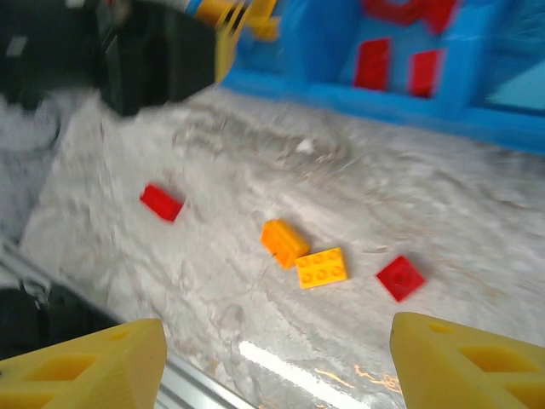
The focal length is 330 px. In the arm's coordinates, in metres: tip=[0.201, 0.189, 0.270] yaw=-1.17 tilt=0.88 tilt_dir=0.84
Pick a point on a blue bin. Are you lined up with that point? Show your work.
Blue bin: pixel (489, 97)
Spot straight below the gripper: (403, 319)
Gap right in the picture ≈ 0.105 m
Gap up in the picture ≈ 0.189 m
Picture right, in the arm's axes = (cos(yaw), sin(yaw)) = (cos(-1.17), sin(-1.17)) = (0.390, -0.921)
Picture up, in the arm's axes = (-sin(yaw), cos(yaw)) = (0.921, 0.390)
Move = gap right × picture right + gap up × picture up = 0.105 × (0.390, -0.921) + 0.189 × (0.921, 0.390) = (0.215, -0.023) m
Goal = tip + move = (0.201, 0.189) + (0.215, -0.023) = (0.416, 0.166) m
Length of the move = √(0.215² + (-0.023)²) = 0.216 m
Lined up (within 0.02 m)? 0.216 ≥ 0.02, so no
